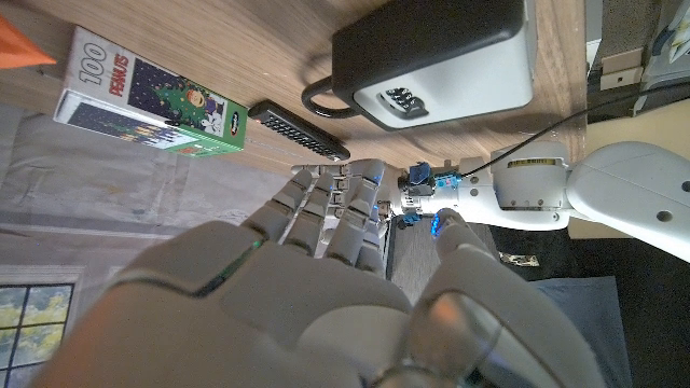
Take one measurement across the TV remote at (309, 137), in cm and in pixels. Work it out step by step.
Physical size: about 17.2 cm
Edge pixels: (253, 105), (347, 158)
Size in pixels = sqrt((347 - 253)^2 + (158 - 105)^2) = 108 px
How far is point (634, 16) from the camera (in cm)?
135.4
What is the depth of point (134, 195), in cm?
54.8
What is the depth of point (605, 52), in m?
1.631
